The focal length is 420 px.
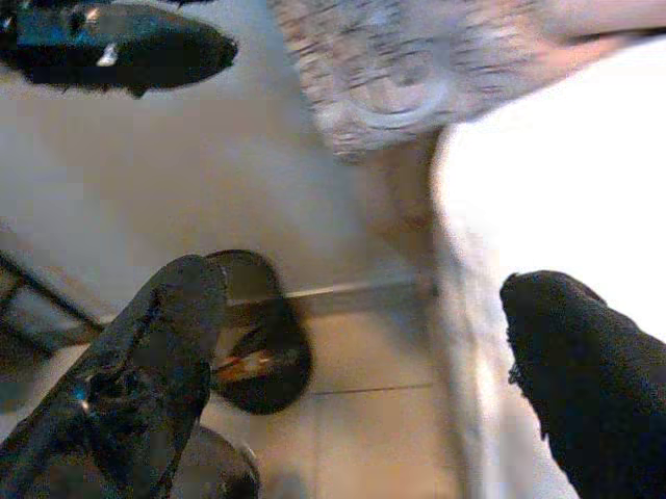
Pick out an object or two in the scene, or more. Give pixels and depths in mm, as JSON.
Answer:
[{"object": "dark slipper", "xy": [260, 352], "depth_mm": 868}, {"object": "tan tiled floor", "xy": [375, 426], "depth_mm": 820}]

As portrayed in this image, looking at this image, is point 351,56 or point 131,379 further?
point 351,56

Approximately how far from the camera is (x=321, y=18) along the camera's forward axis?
212 millimetres

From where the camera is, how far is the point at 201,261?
0.10m

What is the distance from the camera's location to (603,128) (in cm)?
24.7

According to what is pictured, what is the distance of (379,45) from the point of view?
0.21m

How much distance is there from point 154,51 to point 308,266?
0.78 m

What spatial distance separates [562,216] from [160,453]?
24.0cm

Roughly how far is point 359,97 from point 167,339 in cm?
19.7

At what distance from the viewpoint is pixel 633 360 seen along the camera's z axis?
0.07 metres

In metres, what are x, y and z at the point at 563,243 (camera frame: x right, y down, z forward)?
(0.127, -0.001, 0.231)

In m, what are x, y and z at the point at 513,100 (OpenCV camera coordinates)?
(0.099, -0.080, 0.230)

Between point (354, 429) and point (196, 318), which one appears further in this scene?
point (354, 429)

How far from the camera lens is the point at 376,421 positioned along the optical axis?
2.702 ft

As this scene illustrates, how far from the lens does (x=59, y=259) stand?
0.97m

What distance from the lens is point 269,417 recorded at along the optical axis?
0.88 metres

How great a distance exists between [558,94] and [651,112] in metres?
0.06

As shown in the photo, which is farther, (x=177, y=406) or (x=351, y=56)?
(x=351, y=56)
